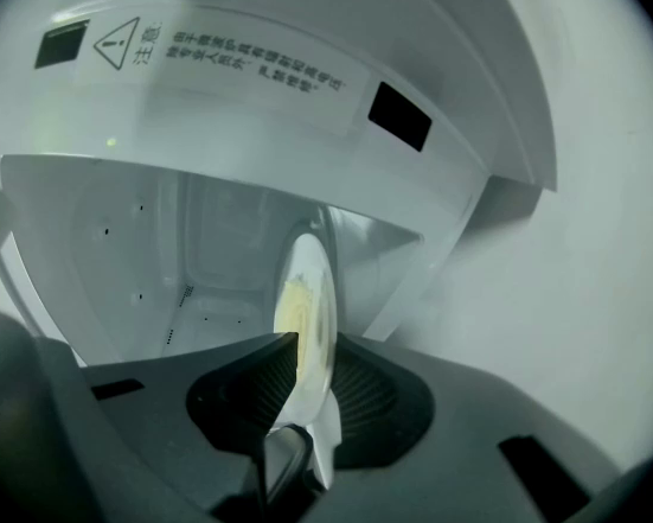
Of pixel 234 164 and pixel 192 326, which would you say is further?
pixel 192 326

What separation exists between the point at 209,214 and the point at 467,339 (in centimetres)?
33.9

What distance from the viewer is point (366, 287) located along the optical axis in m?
0.105

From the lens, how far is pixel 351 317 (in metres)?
0.122

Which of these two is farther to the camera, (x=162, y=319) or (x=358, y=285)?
(x=162, y=319)

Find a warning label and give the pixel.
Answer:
[230,58]

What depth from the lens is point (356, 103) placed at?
35mm

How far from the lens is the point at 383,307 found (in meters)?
0.099

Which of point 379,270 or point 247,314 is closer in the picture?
point 379,270

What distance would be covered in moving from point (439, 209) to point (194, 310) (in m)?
0.395

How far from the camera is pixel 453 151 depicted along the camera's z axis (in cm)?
5.1

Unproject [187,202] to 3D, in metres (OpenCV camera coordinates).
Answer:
(-0.219, -0.091, 0.227)

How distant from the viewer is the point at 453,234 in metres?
0.078

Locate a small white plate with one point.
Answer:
(311, 278)

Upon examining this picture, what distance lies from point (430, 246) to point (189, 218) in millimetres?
329

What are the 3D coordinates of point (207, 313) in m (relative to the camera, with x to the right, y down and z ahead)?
(-0.231, 0.107, 0.306)

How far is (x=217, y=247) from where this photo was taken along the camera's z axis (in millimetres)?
289

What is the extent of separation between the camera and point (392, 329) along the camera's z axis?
11.4 centimetres

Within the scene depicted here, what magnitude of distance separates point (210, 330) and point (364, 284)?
320mm
